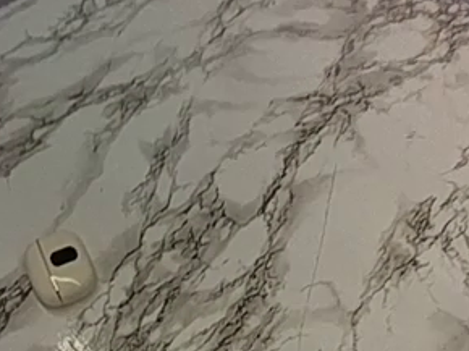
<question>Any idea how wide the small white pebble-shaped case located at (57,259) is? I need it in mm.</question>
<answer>43 millimeters.</answer>
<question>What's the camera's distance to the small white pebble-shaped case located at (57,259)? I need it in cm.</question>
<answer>36.8 centimeters.</answer>
